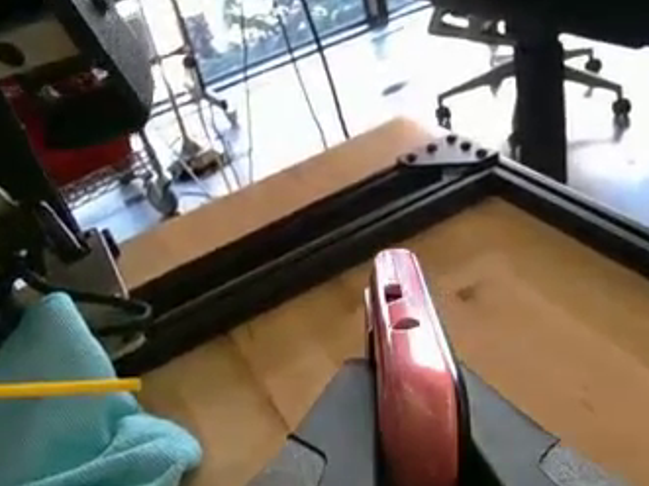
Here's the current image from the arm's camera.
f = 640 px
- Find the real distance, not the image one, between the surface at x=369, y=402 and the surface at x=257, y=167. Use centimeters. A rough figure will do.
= 237
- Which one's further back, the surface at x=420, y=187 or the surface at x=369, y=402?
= surface at x=420, y=187
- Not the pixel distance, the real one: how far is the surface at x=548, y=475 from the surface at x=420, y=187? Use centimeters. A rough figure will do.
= 46
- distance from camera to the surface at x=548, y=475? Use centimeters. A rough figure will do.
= 6
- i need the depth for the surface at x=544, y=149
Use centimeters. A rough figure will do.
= 114
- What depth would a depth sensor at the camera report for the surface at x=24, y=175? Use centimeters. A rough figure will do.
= 64
